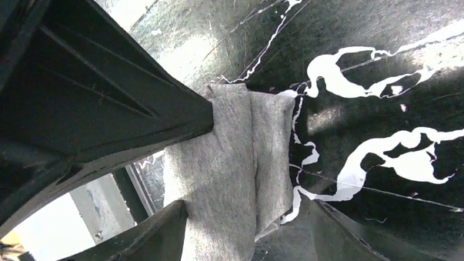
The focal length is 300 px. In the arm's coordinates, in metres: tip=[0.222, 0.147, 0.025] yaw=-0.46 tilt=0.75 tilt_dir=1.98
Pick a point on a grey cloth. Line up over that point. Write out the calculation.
Grey cloth: pixel (228, 172)
Where the gripper would land: (245, 205)
Gap right in the image: about -0.007 m
Gap up in the image: about 0.018 m
Image right, in the arm's axes = (cos(yaw), sin(yaw)) = (cos(-0.46), sin(-0.46)) = (0.896, -0.444)
Image up, in the arm's axes = (-sin(yaw), cos(yaw)) = (0.444, 0.896)
Move = gap right * image right + gap up * image up = -0.007 * (0.896, -0.444) + 0.018 * (0.444, 0.896) = (0.002, 0.019) m
Target = tip + move = (0.222, 0.147) + (0.002, 0.019) = (0.224, 0.166) m
Length of the move = sqrt(0.002^2 + 0.019^2) = 0.019 m
Already lined up (within 0.02 m)? 0.019 < 0.02, so yes
